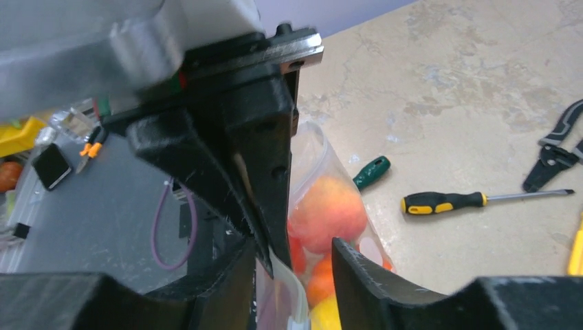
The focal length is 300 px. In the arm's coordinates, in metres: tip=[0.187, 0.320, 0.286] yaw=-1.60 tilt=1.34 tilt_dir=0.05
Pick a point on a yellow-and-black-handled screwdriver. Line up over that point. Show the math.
Yellow-and-black-handled screwdriver: at (423, 203)
Going straight down, the gripper lands at: (362, 317)
Gap right in the picture ≈ 0.099 m
Gap up in the picture ≈ 0.125 m
Picture right, in the arm's axes = (cos(yaw), sin(yaw)) = (cos(-1.60), sin(-1.60)) = (-0.029, -1.000)
Picture up, in the arm's axes = (-sin(yaw), cos(yaw)) = (1.000, -0.029)
Move = gap right × picture right + gap up × picture up = 0.099 × (-0.029, -1.000) + 0.125 × (1.000, -0.029) = (0.122, -0.103) m
New position = tip + move = (0.187, 0.320) + (0.122, -0.103) = (0.309, 0.217) m
Length of the move = √(0.122² + (-0.103)²) = 0.160 m
Lined up already (within 0.02 m)? 0.160 ≥ 0.02, so no
